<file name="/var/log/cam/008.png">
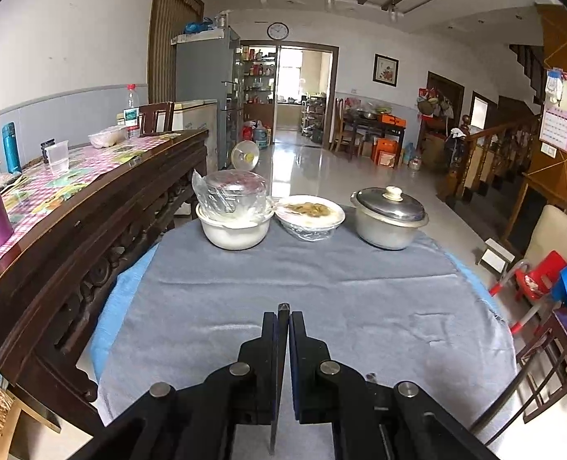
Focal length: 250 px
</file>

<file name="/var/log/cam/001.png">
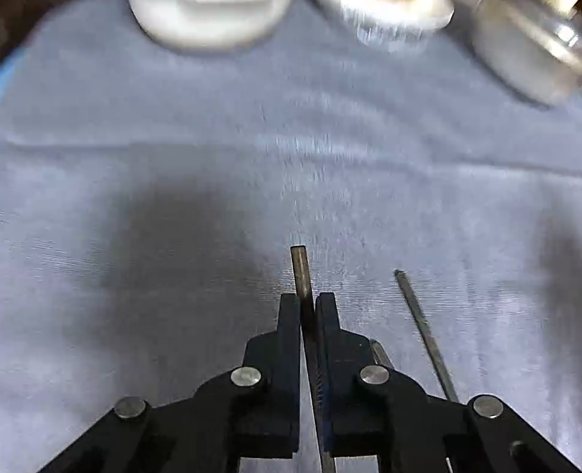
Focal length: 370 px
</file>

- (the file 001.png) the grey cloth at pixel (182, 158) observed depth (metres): 0.25
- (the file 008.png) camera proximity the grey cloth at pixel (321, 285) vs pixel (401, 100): grey cloth at pixel (321, 285)
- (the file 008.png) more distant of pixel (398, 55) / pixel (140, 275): pixel (398, 55)
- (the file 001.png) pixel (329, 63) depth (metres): 0.32
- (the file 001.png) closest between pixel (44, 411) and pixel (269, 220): pixel (44, 411)
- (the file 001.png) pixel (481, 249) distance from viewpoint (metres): 0.26
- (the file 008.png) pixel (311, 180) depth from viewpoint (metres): 2.97
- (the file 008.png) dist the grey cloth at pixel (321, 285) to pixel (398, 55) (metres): 5.09
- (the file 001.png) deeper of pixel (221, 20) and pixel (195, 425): pixel (221, 20)
